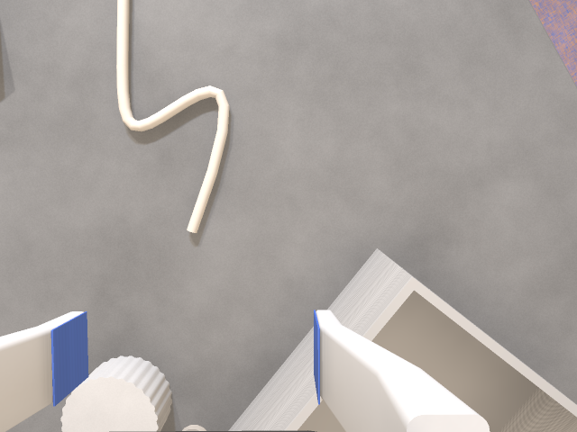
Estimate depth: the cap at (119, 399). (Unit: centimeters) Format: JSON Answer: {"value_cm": 21.0}
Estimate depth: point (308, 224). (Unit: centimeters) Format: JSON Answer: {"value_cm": 22.6}
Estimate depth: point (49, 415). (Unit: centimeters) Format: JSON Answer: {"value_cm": 23.7}
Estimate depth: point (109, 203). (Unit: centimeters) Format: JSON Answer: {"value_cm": 22.5}
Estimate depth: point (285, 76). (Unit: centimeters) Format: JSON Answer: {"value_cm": 21.8}
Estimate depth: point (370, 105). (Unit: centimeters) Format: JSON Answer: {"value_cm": 21.9}
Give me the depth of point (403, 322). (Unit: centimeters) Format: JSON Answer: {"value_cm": 22.7}
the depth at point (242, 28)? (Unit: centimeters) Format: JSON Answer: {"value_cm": 21.6}
